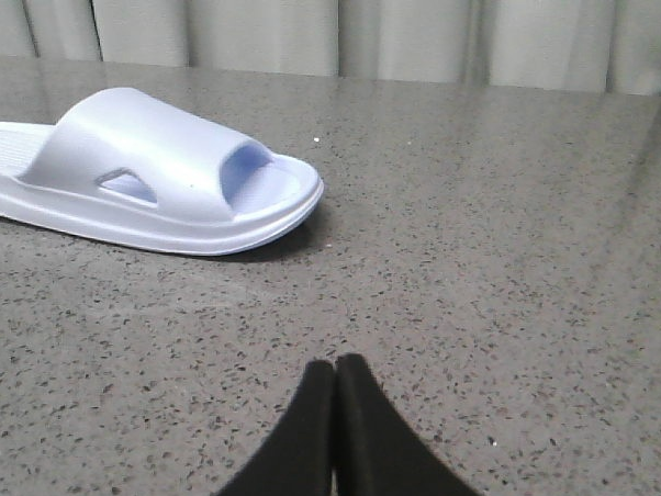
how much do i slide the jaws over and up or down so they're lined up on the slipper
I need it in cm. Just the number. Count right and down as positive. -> (-8.4, -1.5)
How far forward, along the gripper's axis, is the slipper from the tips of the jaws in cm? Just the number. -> 15.8
